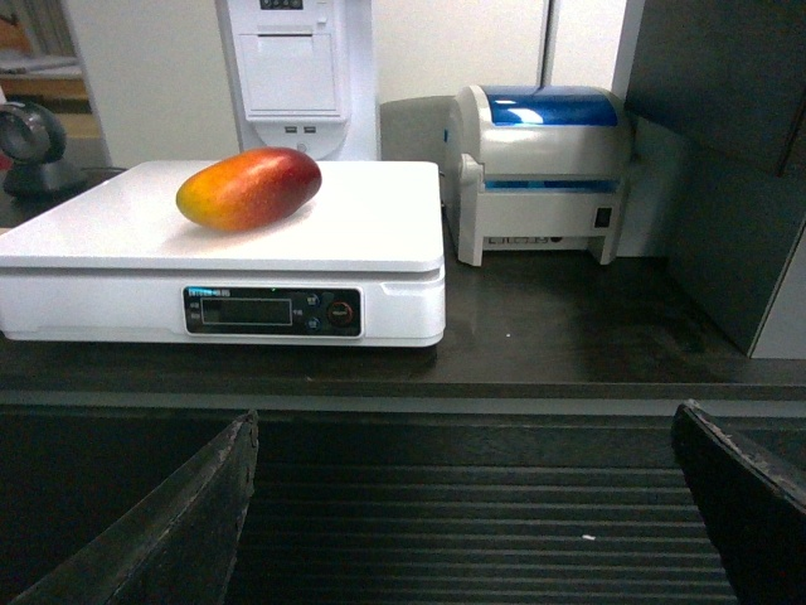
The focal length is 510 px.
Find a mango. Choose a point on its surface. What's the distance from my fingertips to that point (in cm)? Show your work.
Where the fingertips would meet: pixel (457, 429), depth ≈ 10.1 cm
Mango: pixel (247, 188), depth ≈ 37.7 cm
Forward = object depth - fingertip depth = 37.7 - 10.1 = 27.6 cm
Right of the fingertips ≈ -13.1 cm
Down from the fingertips ≈ -11.6 cm
Straight-line distance = sqrt(forward^2 + right^2 + down^2) = sqrt(27.6^2 + (-13.1)^2 + (-11.6)^2) = 32.7 cm
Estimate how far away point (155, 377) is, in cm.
37.9
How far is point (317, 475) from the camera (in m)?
0.420
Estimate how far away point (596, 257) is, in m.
0.560
